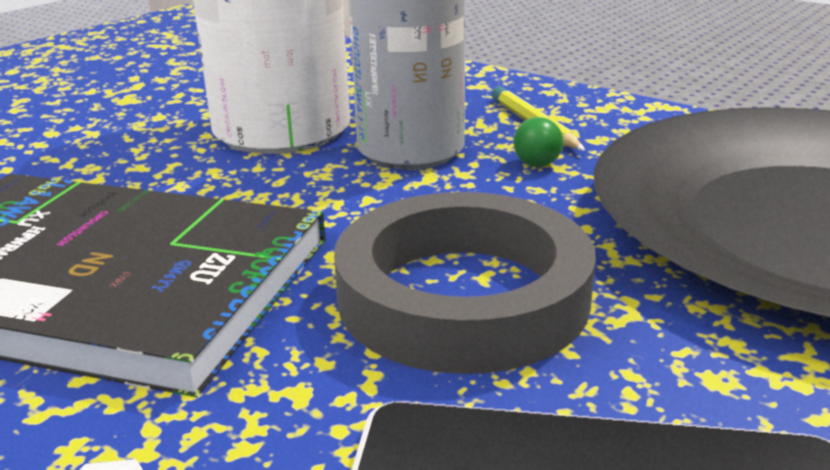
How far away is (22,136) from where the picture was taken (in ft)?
1.755

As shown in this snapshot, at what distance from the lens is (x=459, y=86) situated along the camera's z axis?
18.26 inches

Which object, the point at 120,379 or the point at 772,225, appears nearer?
the point at 120,379

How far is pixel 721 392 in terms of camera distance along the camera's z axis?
0.977ft

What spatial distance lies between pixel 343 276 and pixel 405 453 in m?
0.087

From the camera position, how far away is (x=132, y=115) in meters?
0.567

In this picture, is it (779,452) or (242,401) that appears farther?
(242,401)

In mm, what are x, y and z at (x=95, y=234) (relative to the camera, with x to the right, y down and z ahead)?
(-145, 0, 379)

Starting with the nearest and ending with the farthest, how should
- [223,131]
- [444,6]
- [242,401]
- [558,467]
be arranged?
[558,467]
[242,401]
[444,6]
[223,131]

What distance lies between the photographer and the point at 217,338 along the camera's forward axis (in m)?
0.314

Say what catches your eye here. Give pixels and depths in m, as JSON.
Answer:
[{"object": "pencil", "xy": [530, 112], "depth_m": 0.531}]

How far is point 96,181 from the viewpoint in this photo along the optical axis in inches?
18.52

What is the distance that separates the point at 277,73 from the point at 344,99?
0.173ft

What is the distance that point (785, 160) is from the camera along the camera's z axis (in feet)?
1.521

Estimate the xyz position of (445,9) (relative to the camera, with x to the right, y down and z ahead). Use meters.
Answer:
(0.016, -0.117, 0.434)

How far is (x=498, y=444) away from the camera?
0.265m

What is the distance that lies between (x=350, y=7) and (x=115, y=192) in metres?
0.156

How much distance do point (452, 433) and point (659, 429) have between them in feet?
0.218
